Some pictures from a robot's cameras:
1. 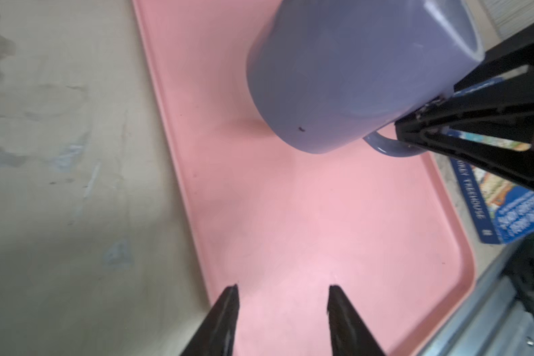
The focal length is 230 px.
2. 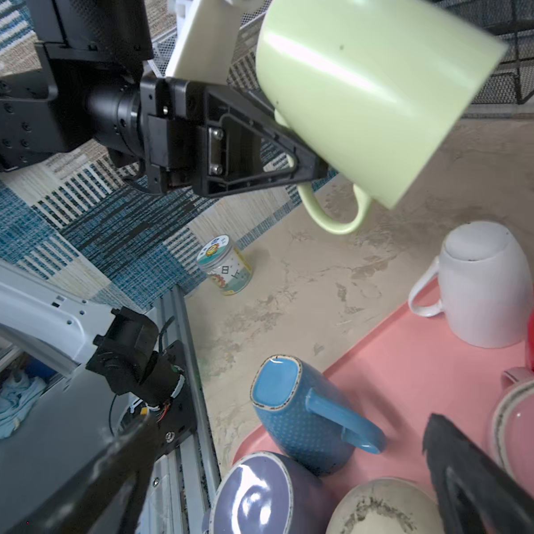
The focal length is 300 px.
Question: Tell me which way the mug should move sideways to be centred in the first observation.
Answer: left

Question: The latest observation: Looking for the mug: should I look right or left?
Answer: right

